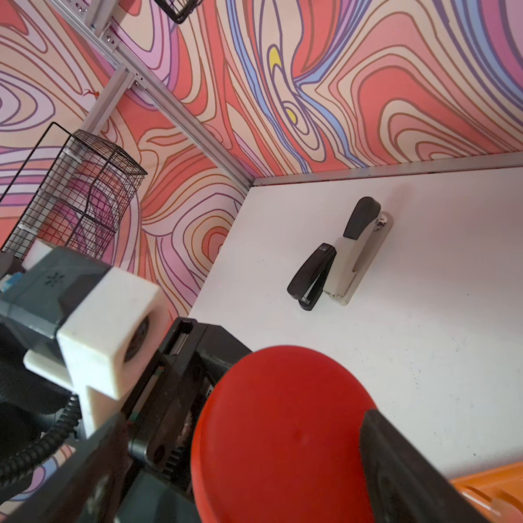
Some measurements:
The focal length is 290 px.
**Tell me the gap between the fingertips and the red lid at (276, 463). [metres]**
0.014 m.

